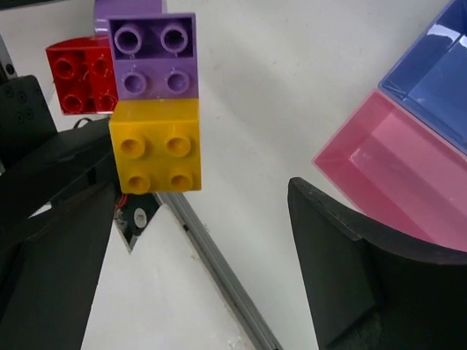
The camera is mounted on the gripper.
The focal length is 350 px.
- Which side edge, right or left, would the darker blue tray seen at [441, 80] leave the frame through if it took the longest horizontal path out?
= left
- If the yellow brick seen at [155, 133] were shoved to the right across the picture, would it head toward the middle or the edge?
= the middle
